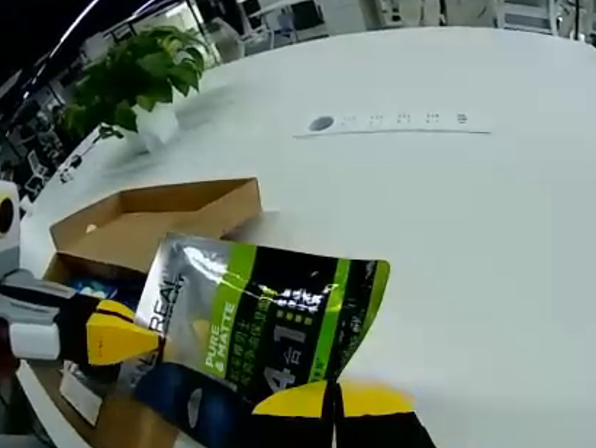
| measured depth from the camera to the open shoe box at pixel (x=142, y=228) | 364 mm |
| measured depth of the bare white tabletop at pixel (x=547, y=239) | 212 mm |
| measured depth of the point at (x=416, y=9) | 1961 mm |
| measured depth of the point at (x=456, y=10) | 1909 mm |
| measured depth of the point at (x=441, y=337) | 201 mm |
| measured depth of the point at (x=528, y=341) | 169 mm |
